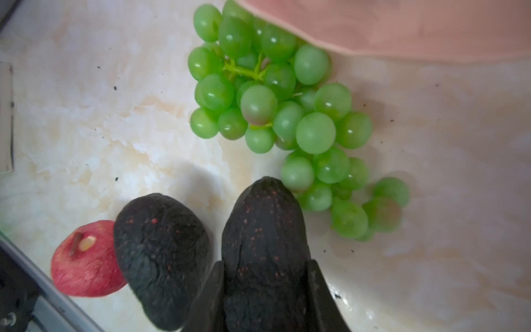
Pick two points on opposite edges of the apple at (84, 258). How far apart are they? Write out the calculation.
True span ≈ 5.0 cm
Endpoints: (78, 228), (92, 297)
Apparent span = √((92 - 78)² + (297 - 228)²) = 70 px
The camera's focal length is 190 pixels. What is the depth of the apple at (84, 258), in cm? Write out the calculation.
Depth = focal length · true span / apparent span = 190 · 5.0 / 70 = 13.6 cm
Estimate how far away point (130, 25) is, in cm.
18.8
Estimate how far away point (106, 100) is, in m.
0.193
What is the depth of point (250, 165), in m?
0.150
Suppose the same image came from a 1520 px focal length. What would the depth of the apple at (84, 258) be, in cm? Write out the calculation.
Depth = focal length · true span / apparent span = 1520 · 5.0 / 70 = 108.6 cm
